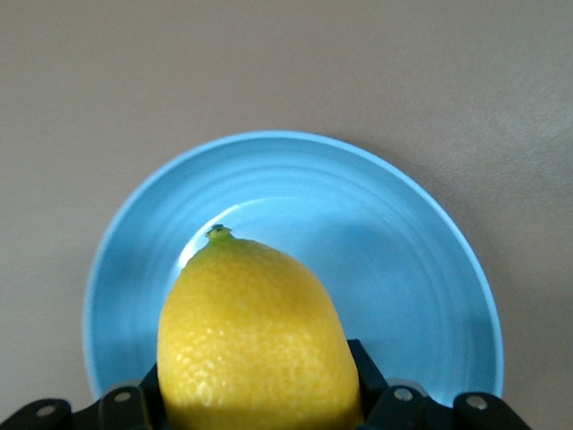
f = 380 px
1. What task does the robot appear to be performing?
Picking or placing a fruit
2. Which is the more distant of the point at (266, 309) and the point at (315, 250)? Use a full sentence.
For the point at (266, 309) versus the point at (315, 250), the deeper object is the point at (315, 250).
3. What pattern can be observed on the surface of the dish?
Concentric rings
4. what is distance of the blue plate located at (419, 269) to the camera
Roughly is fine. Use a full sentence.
In this image, the depth of the blue plate located at (419, 269) is roughly 17 cm.
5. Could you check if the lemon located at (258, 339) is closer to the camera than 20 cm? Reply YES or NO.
YES.
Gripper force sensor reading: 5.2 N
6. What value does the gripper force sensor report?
5.2 N
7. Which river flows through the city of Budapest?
The Danube
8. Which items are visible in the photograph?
Lemon, blue plate, black gripper
